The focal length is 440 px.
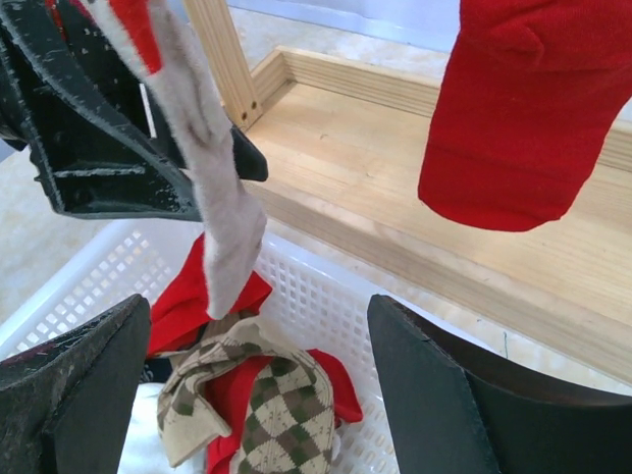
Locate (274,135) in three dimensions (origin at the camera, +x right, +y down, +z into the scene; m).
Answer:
(-0.057, -0.136, 0.588)

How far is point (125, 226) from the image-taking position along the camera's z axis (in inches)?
15.26

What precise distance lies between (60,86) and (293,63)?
0.495 meters

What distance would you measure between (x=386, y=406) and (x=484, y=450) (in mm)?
59

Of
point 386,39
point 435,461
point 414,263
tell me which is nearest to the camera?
point 435,461

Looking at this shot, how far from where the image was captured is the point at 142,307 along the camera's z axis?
0.133 meters

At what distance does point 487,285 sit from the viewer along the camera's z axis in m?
0.371

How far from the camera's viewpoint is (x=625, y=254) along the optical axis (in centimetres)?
42.3

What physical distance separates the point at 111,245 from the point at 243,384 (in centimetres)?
17.4

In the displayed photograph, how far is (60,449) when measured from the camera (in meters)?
0.078

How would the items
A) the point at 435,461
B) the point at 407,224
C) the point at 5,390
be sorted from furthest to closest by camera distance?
the point at 407,224, the point at 435,461, the point at 5,390

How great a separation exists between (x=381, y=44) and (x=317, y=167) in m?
0.278

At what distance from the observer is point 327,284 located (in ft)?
1.092

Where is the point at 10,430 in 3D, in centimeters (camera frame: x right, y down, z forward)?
(-4.7, 3.0, 6.3)

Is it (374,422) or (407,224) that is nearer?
(374,422)

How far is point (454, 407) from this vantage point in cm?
8.6

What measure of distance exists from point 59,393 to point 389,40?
2.365ft

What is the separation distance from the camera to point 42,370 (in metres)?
0.076

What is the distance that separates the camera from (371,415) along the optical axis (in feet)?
1.190

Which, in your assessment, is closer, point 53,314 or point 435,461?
point 435,461

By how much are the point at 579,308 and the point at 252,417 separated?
257mm

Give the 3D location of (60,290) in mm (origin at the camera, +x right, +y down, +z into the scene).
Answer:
(-219, 45, 356)

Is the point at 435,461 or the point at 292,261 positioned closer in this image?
the point at 435,461
